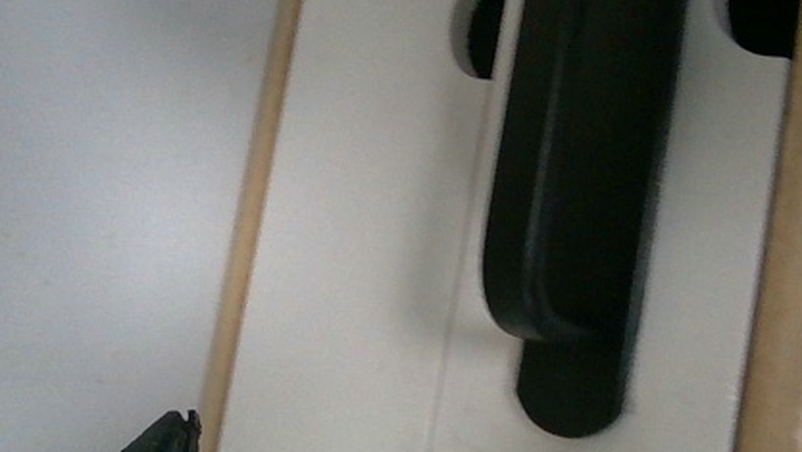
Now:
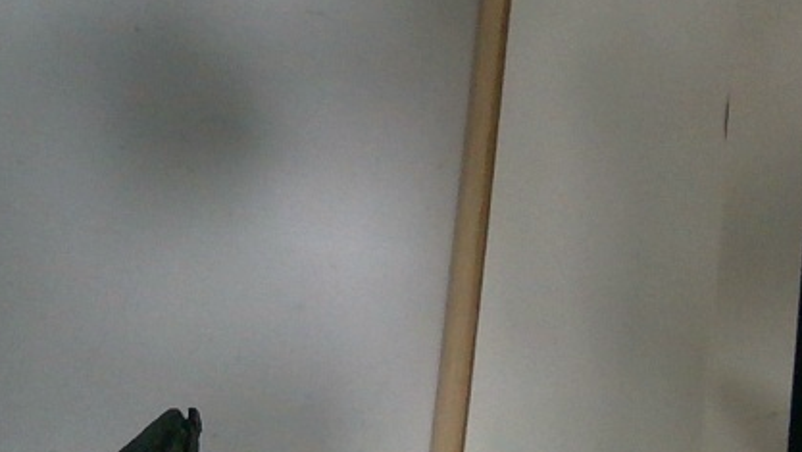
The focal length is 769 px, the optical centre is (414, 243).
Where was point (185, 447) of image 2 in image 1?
on the gripper
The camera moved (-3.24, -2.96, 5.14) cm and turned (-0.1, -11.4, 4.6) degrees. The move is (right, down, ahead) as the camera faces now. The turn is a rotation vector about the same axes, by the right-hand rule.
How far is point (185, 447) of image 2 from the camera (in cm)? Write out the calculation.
Match in image 1: it moves with the camera, so can't triangulate
Depth ≈ 10.1 cm
